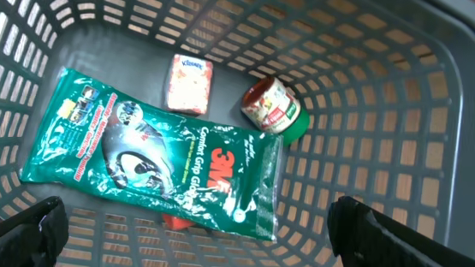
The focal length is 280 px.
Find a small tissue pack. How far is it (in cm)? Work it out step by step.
Position in the image: (187, 83)
Edge pixels: (183, 112), (192, 57)
Apparent size = √((192 − 183)² + (112 − 57)²) = 56 px
Real size ≈ 7.5 cm
Depth = focal length × real size ÷ apparent size = 280 × 7.5 ÷ 56 = 37.5 cm
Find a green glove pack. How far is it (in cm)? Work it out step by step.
Position in the image: (158, 160)
Edge pixels: (40, 123), (275, 182)
Apparent size = √((275 − 40)² + (182 − 123)²) = 242 px
Real size ≈ 29.2 cm
Depth = focal length × real size ÷ apparent size = 280 × 29.2 ÷ 242 = 33.8 cm
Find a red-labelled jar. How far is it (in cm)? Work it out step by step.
Position in the image: (271, 109)
Edge pixels: (259, 128), (292, 95)
Apparent size = √((292 − 259)² + (128 − 95)²) = 47 px
Real size ≈ 6.2 cm
Depth = focal length × real size ÷ apparent size = 280 × 6.2 ÷ 47 = 36.9 cm
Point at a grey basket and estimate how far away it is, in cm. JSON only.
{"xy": [372, 61], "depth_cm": 30.2}
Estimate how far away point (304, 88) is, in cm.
40.4
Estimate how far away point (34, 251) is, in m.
0.079
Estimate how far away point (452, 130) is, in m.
0.252
